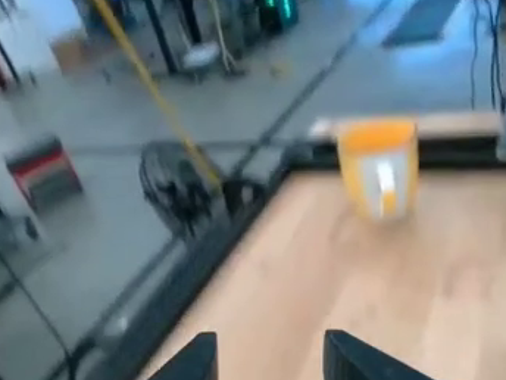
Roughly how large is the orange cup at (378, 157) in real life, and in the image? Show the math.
Real size: about 11.8 cm
Edge pixels: (375, 120), (384, 221)
Apparent size = sqrt((384 - 375)^2 + (221 - 120)^2) = 101 px
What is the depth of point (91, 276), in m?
2.325
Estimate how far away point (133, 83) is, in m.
5.059
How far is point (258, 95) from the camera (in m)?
3.686
